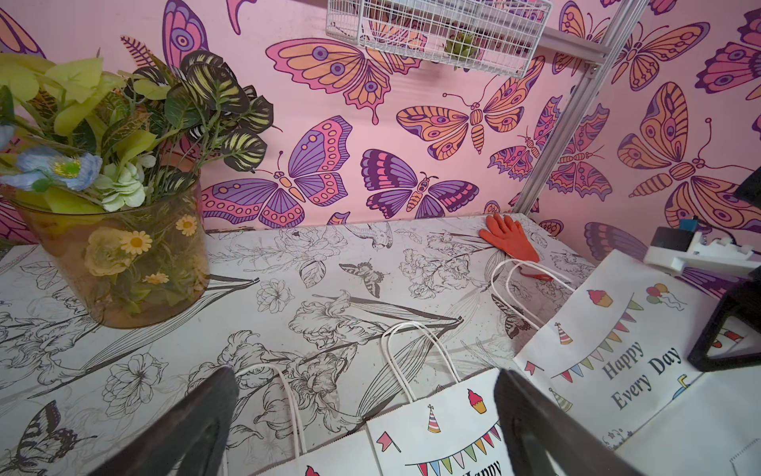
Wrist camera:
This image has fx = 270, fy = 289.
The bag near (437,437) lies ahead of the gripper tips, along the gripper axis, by eleven centimetres.
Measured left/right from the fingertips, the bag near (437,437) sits eight centimetres right.
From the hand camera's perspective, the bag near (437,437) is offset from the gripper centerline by twenty-four centimetres down.
